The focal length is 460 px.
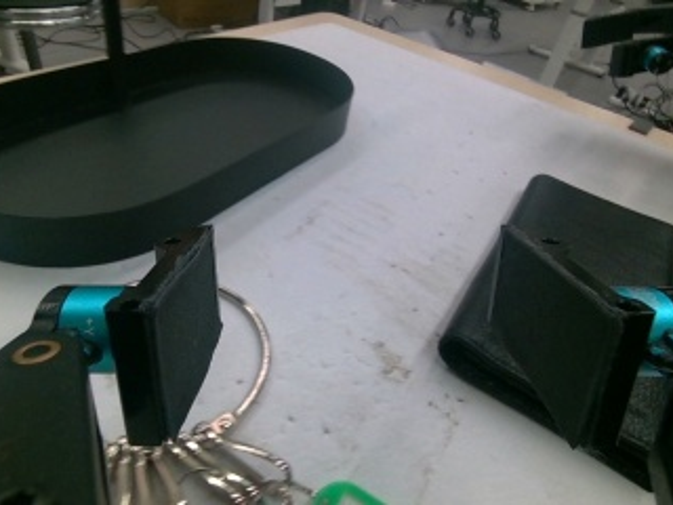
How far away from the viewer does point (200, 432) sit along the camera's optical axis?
0.162m

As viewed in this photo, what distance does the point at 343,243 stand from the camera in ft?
0.845

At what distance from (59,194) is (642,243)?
0.340 metres

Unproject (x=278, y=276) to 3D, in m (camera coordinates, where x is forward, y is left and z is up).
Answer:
(0.229, 0.029, -0.012)

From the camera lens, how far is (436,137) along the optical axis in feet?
1.249

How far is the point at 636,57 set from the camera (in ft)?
1.124

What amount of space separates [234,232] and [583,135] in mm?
358

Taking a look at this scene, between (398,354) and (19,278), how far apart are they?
175 millimetres

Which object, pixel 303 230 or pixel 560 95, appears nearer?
pixel 303 230

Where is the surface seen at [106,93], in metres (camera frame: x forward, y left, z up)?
(0.320, 0.166, 0.115)

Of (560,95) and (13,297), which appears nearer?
(13,297)

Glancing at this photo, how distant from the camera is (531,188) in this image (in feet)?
1.022

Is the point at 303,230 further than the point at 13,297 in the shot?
Yes

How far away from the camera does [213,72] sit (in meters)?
0.395

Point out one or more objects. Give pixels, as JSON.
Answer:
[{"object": "ring", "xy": [253, 346]}]

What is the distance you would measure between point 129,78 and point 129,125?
47 mm

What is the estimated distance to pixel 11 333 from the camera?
17.8 cm

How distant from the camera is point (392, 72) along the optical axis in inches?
19.01
